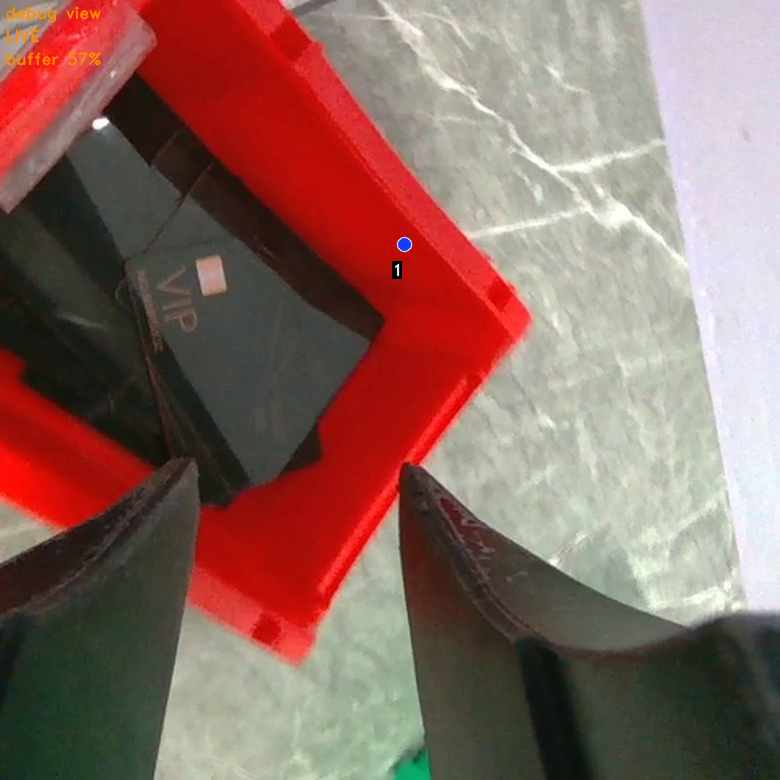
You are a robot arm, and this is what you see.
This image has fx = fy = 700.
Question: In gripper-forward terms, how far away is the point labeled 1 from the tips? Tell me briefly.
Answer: 75mm or so.

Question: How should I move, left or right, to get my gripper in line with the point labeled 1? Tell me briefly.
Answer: Going by the photo, right.

